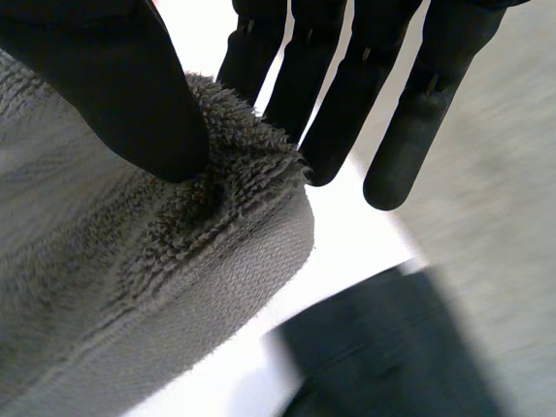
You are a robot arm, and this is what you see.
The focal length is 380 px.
> How far is the spot at (477, 275) from where the picture was taken? Answer in cm.
56.6
> I want to know how far the spot at (274, 45) is from the camera. Answer in cm.
14.3
> How far would I have to move to get from the spot at (397, 138) to the spot at (274, 45) in a straight line? Answer in cm.
5.8
> Find the distance between the spot at (438, 387) and the camera. Answer in cm.
22.0
> What depth would a depth sensor at the camera report for the spot at (397, 138)? Answer in cm.
13.3
> Tell me the distance between the camera and the spot at (397, 182). Answer in cm.
13.4
